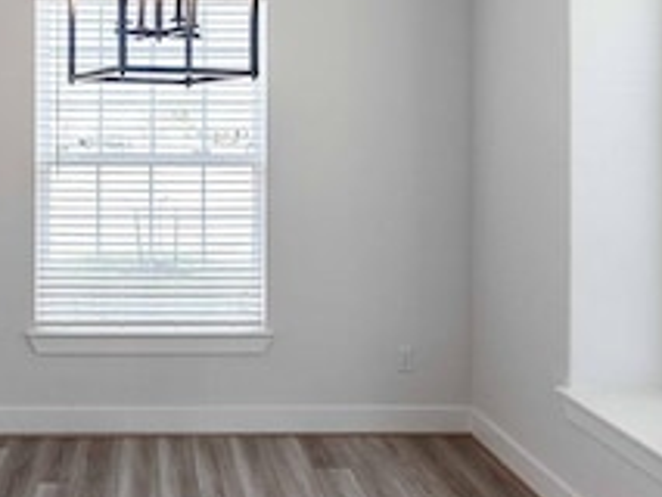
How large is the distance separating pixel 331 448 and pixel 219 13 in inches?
85.6

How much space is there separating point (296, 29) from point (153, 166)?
99 cm

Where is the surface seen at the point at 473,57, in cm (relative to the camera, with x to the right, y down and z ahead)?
(70, -97, 515)

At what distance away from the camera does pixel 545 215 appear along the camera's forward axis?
438 centimetres

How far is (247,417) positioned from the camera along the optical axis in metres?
5.13

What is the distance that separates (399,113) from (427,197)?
0.44m

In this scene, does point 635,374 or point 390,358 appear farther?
point 390,358

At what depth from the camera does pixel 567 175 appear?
4.11 meters

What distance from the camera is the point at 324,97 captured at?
16.5ft

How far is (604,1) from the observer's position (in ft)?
13.2

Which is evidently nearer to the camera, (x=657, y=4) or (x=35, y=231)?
(x=657, y=4)

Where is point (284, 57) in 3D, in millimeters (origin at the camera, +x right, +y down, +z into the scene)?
(-239, -958, 4978)

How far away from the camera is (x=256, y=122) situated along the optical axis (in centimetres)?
503

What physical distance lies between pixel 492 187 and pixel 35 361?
2379mm

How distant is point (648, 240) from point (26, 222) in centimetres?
278

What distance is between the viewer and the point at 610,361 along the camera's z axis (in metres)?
4.20

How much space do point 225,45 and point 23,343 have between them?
1.80m

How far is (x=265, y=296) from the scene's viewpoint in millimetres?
5113

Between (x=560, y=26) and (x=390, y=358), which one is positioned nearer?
(x=560, y=26)

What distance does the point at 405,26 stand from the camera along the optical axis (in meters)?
5.10

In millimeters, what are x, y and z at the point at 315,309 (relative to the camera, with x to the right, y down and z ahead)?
(-100, 291, 5162)
